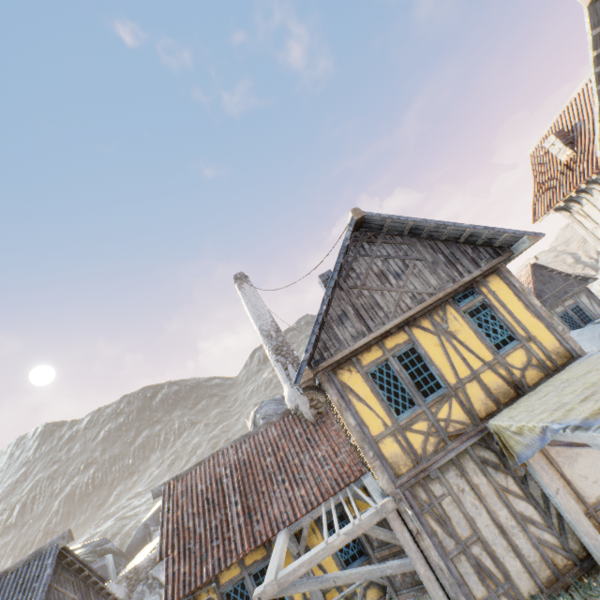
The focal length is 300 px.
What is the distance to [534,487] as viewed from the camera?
6.40m

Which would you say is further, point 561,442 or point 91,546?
point 91,546

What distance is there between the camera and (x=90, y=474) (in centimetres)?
7931

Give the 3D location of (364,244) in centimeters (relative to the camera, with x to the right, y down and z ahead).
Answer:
(178, -154, 830)

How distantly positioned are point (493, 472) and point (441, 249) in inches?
212

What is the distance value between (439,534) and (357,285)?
5.66 meters

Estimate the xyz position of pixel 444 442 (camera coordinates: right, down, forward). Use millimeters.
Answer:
(3259, 3217, 6750)

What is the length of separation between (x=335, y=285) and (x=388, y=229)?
2.28 m

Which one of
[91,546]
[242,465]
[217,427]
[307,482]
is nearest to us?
[307,482]

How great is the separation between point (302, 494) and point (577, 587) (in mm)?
6260

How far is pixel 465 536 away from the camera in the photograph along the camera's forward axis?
6.17 metres

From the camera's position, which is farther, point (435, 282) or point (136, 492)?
point (136, 492)

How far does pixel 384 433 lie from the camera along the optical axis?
22.5ft

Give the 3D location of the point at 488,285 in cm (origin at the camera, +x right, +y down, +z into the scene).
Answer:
(503, -39, 798)

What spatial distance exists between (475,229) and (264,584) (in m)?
9.17

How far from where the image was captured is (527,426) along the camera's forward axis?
17.7 feet

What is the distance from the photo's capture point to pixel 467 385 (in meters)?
7.14

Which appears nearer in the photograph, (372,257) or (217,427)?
(372,257)

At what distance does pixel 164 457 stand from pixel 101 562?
61.2 meters

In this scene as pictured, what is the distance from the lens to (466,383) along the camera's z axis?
7.16 metres

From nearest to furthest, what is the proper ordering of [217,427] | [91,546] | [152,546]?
[152,546] → [91,546] → [217,427]

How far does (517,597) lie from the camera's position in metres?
5.79

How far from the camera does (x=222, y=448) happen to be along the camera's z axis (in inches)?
455
